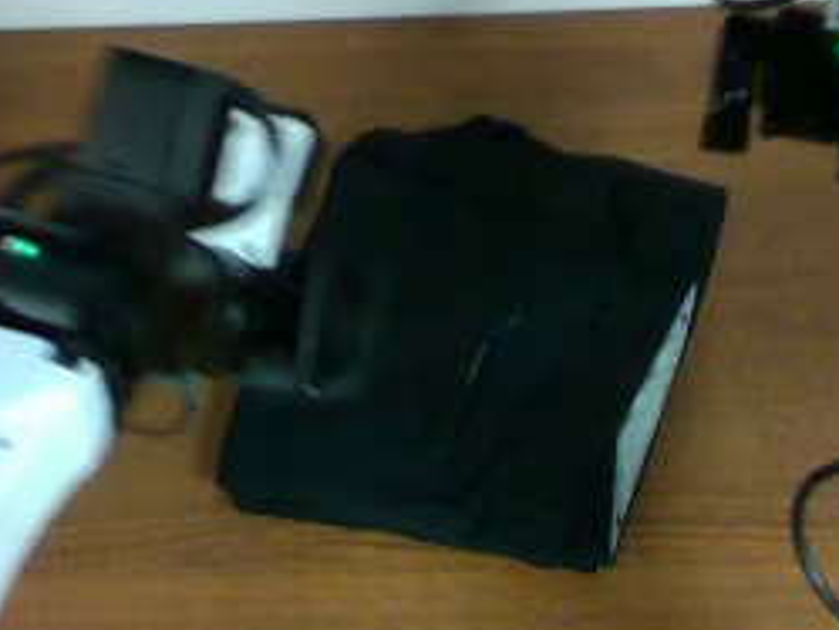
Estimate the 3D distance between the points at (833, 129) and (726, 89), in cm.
5.7
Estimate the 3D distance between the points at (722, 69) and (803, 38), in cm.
4.1
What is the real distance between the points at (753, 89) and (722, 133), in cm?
2.6
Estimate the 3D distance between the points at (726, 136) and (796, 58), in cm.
4.9
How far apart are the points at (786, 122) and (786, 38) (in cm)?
4.3
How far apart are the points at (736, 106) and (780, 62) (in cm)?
3.2
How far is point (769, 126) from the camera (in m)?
0.75
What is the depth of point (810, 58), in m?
0.76
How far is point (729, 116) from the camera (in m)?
0.77
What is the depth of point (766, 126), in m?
0.76
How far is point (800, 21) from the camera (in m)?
0.76
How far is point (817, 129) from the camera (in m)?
0.75
